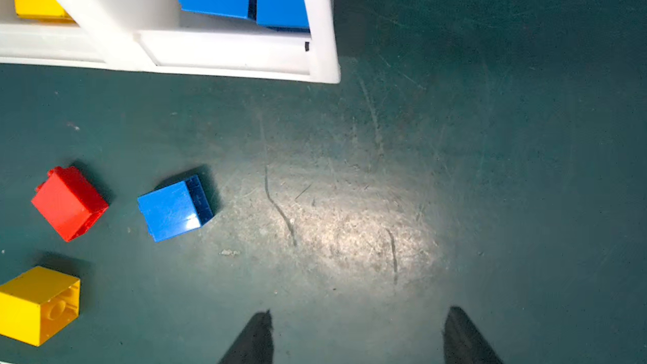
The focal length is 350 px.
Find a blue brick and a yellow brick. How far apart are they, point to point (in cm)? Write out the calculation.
Blue brick: pixel (176, 211), depth ~ 23.2 cm
Yellow brick: pixel (37, 302), depth ~ 24.0 cm
Gap in the image plane ~ 11.9 cm
Depth gap = 24.0 - 23.2 = 0.8 cm
Distance = sqrt(gap in the image plane**2 + depth gap**2) = sqrt(11.9**2 + 0.8**2) = 11.9 cm
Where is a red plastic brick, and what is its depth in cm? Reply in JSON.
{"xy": [67, 200], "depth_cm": 24.0}
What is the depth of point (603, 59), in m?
0.20
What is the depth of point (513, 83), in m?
0.21
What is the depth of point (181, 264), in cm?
25.4
